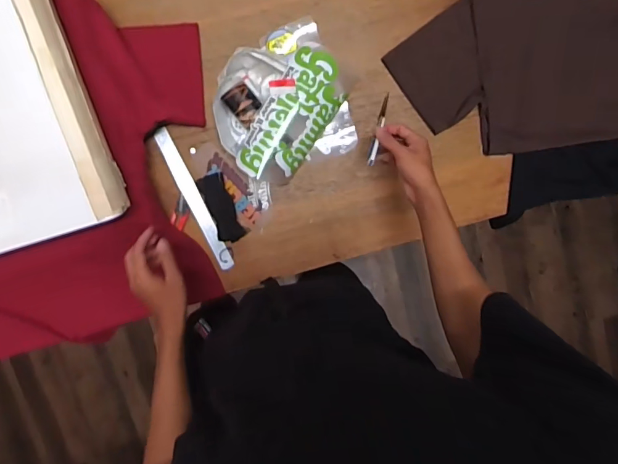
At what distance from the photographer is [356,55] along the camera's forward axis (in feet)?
2.456

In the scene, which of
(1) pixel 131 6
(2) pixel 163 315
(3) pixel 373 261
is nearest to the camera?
(2) pixel 163 315

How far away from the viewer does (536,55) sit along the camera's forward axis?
0.741 meters

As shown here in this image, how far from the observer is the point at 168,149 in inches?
29.81

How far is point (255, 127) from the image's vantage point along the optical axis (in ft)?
2.296

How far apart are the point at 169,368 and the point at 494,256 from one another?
56.11 inches

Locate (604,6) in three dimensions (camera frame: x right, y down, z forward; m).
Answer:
(0.523, -0.400, 0.732)

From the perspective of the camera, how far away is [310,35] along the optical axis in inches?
28.29

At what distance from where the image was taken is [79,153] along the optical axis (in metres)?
0.591

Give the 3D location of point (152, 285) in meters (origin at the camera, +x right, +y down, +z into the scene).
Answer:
(-0.230, 0.079, 0.608)

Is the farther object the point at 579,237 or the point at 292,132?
the point at 579,237

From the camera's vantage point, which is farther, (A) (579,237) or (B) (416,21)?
(A) (579,237)

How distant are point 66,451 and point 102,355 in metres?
0.489

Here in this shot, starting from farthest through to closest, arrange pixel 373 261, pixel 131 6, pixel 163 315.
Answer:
pixel 373 261, pixel 131 6, pixel 163 315

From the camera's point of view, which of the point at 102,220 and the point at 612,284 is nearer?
the point at 102,220

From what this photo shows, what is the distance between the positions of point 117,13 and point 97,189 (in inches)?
13.09

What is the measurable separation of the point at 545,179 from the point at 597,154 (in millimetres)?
105

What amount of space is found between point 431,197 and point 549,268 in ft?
4.374

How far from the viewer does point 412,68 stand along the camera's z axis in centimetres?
75.8

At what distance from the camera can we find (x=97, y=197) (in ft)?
1.990

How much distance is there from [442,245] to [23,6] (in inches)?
26.16

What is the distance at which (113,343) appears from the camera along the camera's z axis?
1.601 m

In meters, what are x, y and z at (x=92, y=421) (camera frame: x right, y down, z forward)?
(-0.873, 0.764, 1.662)
